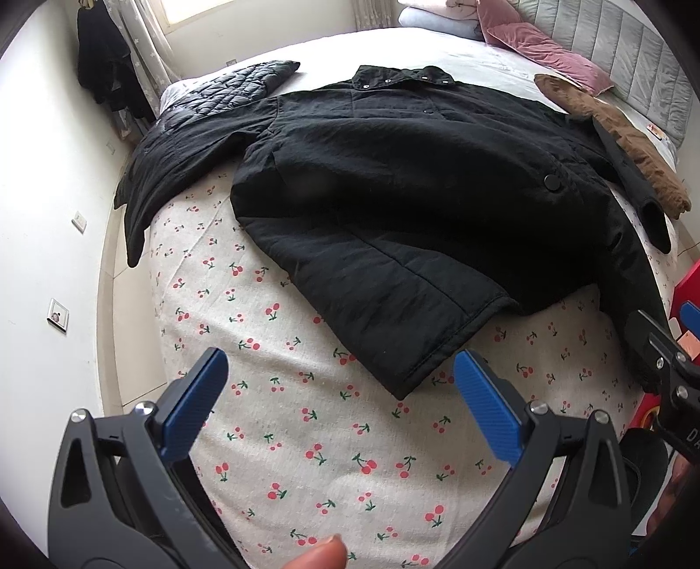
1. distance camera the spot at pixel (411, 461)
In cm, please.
15.2 cm
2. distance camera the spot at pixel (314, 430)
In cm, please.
17.4 cm
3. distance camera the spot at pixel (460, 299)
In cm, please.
15.3 cm
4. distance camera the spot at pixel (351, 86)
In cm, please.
45.3 cm
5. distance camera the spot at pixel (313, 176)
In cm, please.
24.6 cm
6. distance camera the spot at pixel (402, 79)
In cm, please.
41.0 cm
